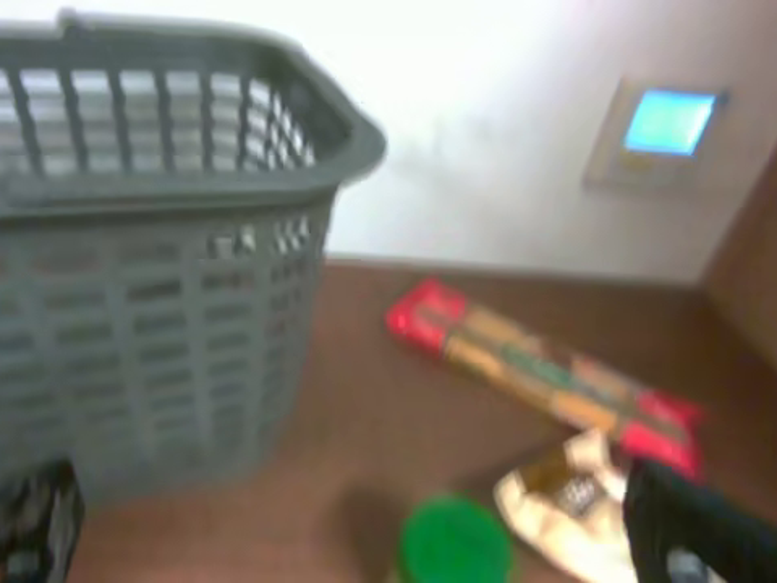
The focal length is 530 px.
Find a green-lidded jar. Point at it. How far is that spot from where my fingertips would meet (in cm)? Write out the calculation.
Where the fingertips would meet: at (355, 483), depth ≈ 9.5 cm
Green-lidded jar: at (455, 551), depth ≈ 30.6 cm
Forward = object depth - fingertip depth = 30.6 - 9.5 = 21.1 cm
Right of the fingertips ≈ 5.8 cm
Down from the fingertips ≈ 11.8 cm
Distance = sqrt(forward^2 + right^2 + down^2) = sqrt(21.1^2 + 5.8^2 + 11.8^2) = 24.9 cm
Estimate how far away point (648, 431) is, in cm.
47.2
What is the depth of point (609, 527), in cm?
39.1
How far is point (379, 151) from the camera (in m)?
0.271
